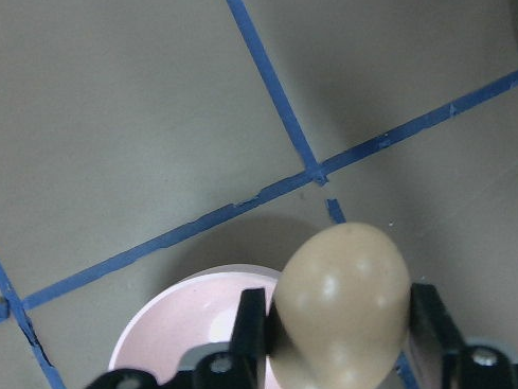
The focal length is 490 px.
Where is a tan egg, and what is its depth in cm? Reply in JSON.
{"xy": [341, 294], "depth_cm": 14.0}
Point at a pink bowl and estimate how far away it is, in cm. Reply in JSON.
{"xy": [193, 314], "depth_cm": 34.4}
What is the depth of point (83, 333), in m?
0.360
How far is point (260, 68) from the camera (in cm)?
34.2
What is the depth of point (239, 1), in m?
0.337
